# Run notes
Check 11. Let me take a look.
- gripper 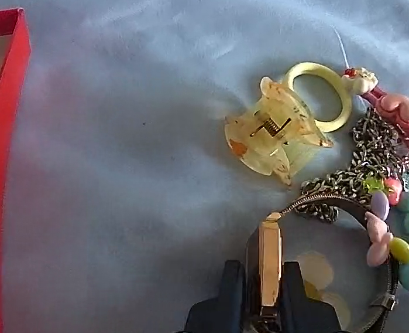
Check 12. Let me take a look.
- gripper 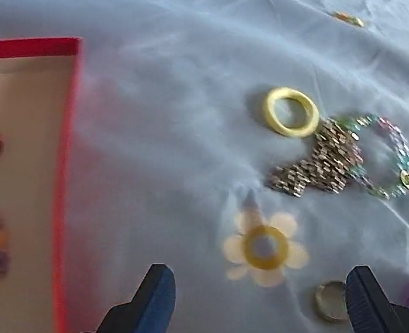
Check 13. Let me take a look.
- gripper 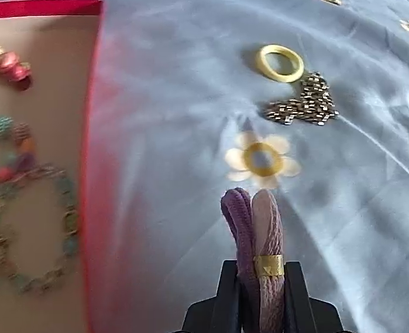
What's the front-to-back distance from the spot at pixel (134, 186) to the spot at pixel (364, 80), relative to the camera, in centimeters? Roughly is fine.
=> 9 centimeters
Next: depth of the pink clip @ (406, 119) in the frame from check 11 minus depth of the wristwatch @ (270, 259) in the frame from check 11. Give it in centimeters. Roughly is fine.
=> 4 centimeters
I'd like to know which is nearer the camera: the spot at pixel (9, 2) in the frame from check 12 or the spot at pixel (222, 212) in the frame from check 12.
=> the spot at pixel (222, 212) in the frame from check 12
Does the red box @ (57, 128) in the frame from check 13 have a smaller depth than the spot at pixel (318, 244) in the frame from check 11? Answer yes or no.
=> no
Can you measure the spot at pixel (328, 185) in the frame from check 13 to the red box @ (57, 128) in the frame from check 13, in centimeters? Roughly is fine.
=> 17 centimeters
